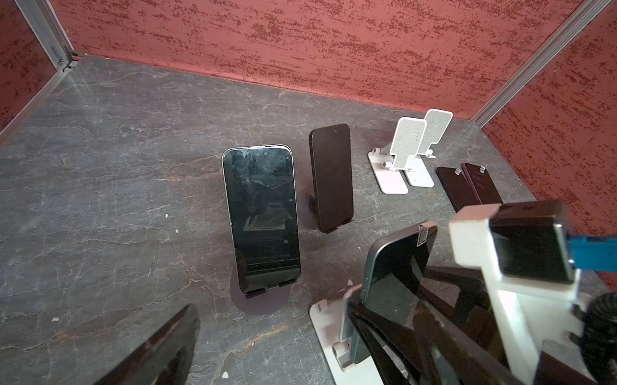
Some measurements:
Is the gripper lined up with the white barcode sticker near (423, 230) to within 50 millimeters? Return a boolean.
False
